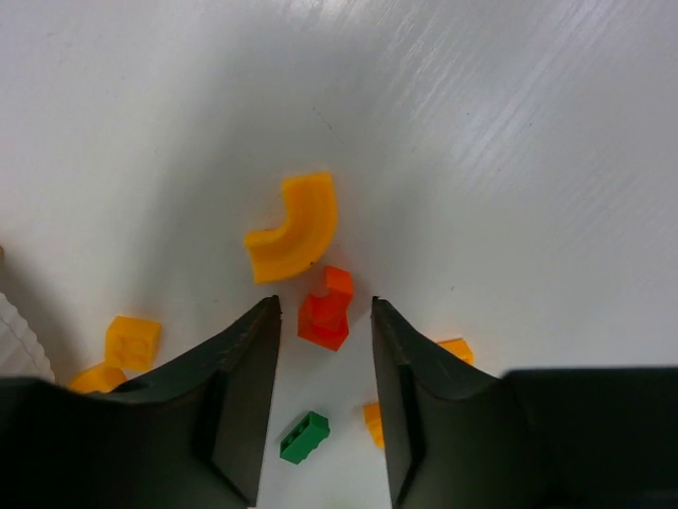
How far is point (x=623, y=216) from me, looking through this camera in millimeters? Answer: 151
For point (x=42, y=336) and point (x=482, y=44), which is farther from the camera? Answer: point (x=42, y=336)
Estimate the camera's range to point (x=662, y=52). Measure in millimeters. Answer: 128
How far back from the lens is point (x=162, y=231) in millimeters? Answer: 139
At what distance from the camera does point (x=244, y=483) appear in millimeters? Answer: 93
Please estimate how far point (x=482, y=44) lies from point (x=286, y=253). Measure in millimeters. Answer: 88
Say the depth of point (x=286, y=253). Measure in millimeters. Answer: 139
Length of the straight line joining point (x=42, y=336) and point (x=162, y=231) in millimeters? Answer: 65
